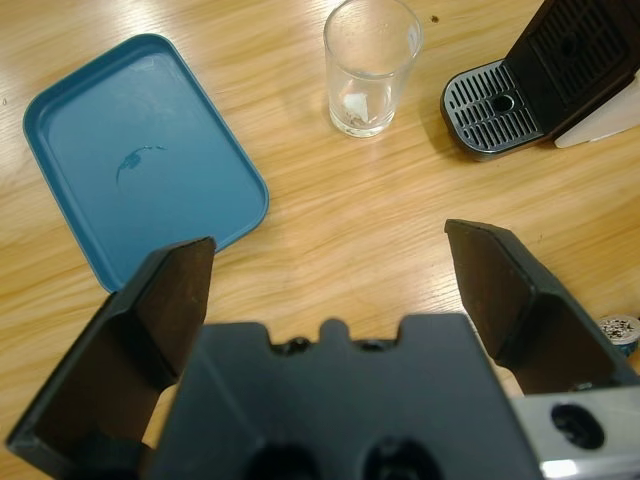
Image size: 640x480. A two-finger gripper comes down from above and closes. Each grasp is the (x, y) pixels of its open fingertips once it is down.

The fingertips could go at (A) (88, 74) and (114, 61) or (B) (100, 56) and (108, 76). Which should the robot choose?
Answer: B

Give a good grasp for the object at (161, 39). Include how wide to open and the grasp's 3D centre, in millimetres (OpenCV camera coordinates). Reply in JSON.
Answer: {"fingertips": [[187, 93], [207, 79]], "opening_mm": 24, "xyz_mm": [-129, -172, 295]}

